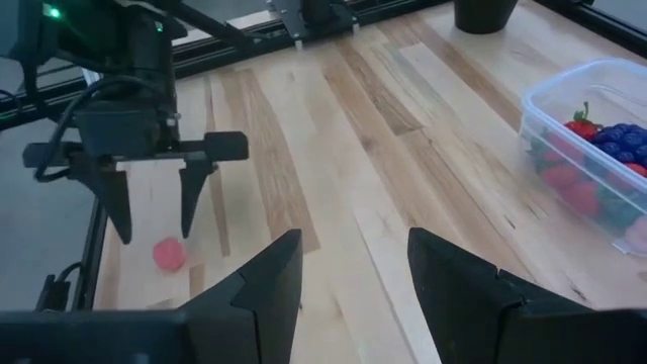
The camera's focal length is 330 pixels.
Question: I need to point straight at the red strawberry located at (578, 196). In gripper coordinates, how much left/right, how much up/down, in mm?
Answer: 222 right, then 60 down

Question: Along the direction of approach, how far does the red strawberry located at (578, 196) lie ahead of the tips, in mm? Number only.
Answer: 180

